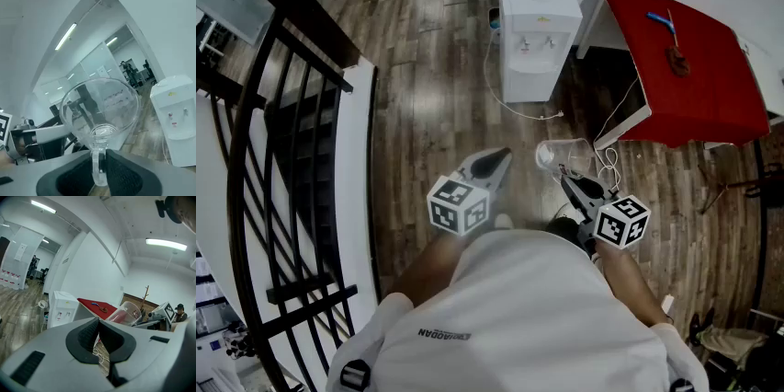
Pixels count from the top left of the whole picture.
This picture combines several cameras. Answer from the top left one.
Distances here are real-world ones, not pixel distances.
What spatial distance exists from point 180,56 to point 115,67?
237.4cm

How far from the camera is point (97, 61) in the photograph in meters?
3.252

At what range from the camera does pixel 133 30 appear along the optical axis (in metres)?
2.335

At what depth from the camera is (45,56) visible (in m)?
1.755

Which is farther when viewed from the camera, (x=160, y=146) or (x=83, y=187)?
(x=160, y=146)

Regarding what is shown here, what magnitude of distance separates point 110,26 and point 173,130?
3.116 metres

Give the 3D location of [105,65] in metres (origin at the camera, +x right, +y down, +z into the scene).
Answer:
(0.242, -1.059, 3.165)

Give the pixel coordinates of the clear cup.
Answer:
(100, 106)

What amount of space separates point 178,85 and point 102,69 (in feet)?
9.647

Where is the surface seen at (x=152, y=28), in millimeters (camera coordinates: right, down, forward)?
(504, -664, 753)

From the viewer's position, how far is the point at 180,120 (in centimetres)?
55.3

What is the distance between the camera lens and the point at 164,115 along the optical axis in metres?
0.611

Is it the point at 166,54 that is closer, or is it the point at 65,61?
the point at 166,54

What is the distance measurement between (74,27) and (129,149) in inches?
122.79

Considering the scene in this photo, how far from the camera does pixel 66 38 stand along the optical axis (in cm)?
267.3

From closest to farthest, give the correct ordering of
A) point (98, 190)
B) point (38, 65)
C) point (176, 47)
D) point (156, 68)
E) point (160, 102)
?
point (160, 102), point (176, 47), point (98, 190), point (38, 65), point (156, 68)

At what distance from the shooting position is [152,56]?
7.523ft

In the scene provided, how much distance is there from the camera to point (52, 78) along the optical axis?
12.516ft
